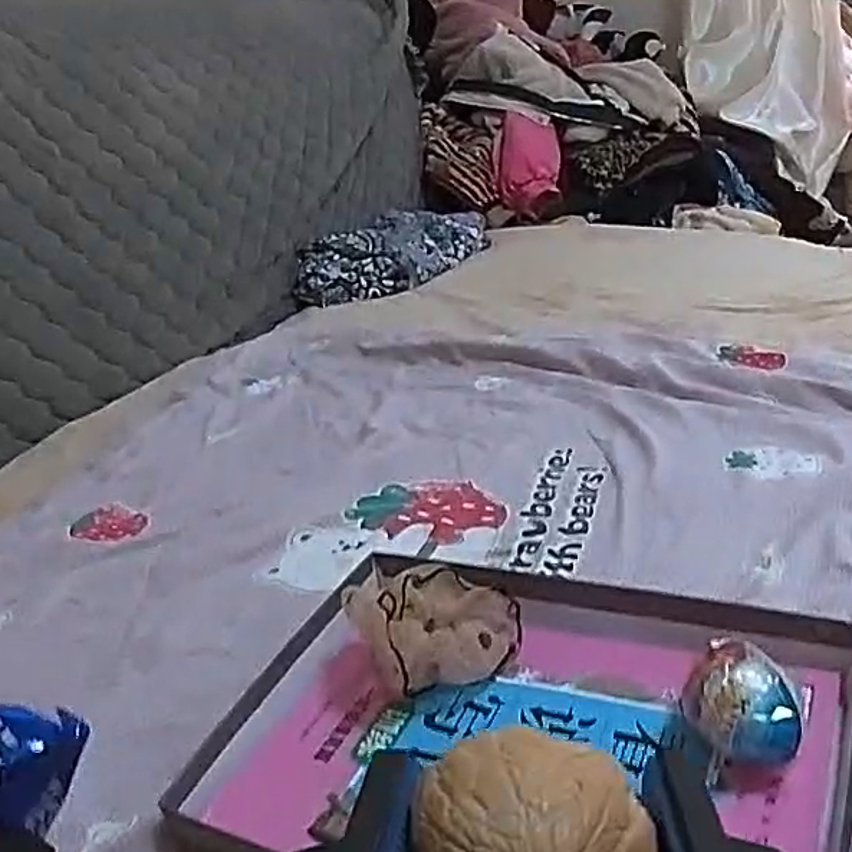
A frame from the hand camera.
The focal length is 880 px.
1. Compared with panning left, does panning the camera right carry more or less chance of the blue egg toy blocking the middle of the view?
more
2. Trimming one side off the image so that the blue egg toy is cut out, which side goes, the right or left?
right
